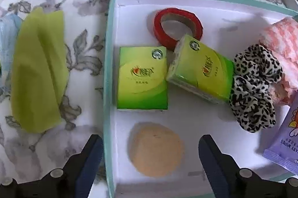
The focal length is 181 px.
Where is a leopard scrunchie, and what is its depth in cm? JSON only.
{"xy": [256, 86], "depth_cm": 16.6}
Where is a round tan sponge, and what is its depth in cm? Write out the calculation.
Pixel: (155, 148)
Edges: (127, 142), (182, 159)
Span in the image = sqrt((182 - 127)^2 + (159 - 142)^2) = 58 px
Actual span: about 5.7 cm
Depth = focal length * actual span / span in the image = 181 * 5.7 / 58 = 17.8 cm
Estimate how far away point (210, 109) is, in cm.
18.9
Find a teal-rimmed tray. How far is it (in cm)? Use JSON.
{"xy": [108, 95], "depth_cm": 16.5}
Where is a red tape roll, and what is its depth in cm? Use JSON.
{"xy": [178, 25], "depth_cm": 21.0}
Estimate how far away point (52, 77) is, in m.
0.181
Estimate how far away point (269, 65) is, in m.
0.152
